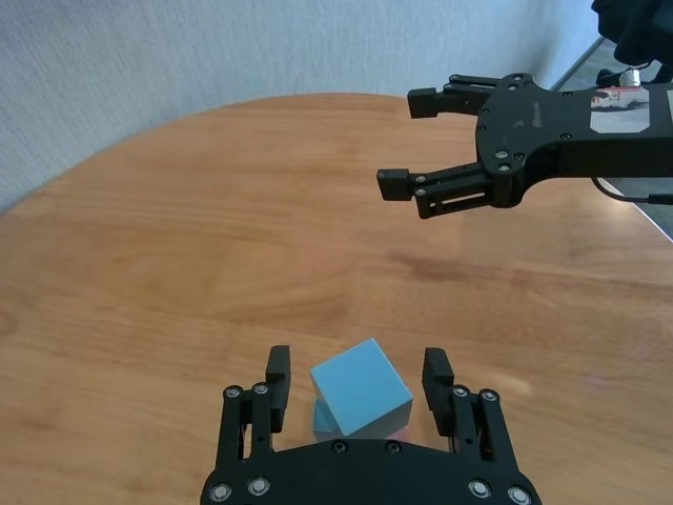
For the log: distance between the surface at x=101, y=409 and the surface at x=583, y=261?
13.4 in
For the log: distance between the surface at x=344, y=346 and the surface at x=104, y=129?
14.2 in
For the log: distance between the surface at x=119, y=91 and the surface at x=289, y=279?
11.7 in
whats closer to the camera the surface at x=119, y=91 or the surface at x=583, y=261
the surface at x=583, y=261
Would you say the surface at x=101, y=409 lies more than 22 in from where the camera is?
no
